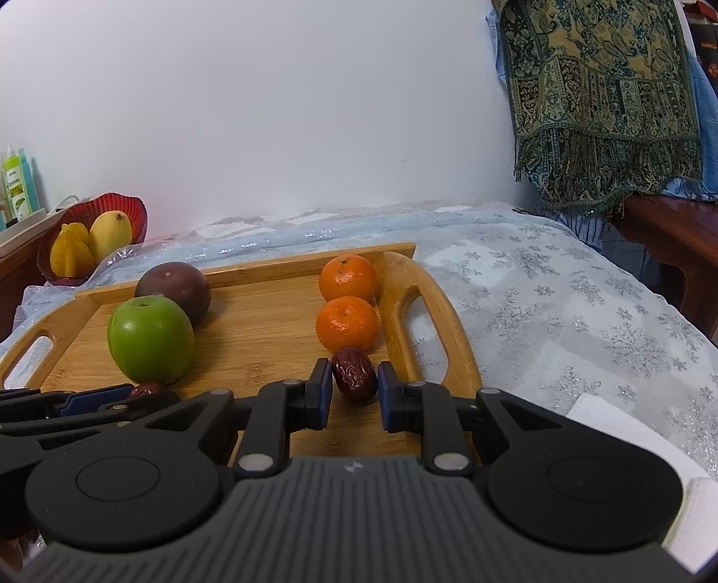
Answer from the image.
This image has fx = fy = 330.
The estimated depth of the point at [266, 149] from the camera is 583 mm.
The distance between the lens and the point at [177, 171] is 585 mm.
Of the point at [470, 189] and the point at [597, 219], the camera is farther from the point at [470, 189].
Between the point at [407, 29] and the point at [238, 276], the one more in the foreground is the point at [238, 276].
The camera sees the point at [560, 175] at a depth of 456 mm.
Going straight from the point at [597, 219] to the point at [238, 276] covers 601 mm.
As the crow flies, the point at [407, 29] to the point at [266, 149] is 358 mm.
